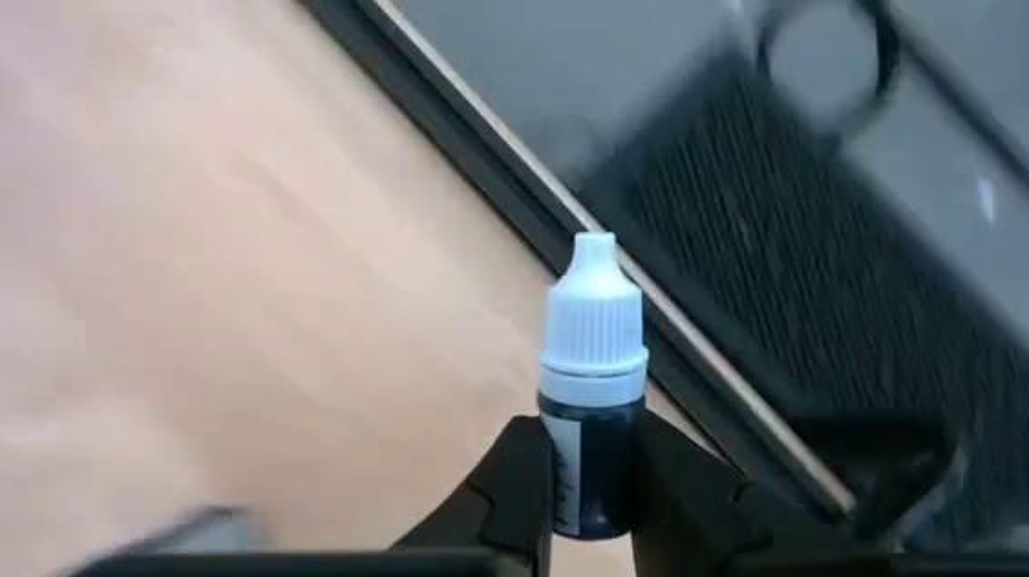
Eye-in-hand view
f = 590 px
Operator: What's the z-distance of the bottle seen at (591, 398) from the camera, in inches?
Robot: Roughly 3.5in
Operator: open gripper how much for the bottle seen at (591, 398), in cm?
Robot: Roughly 1.6cm
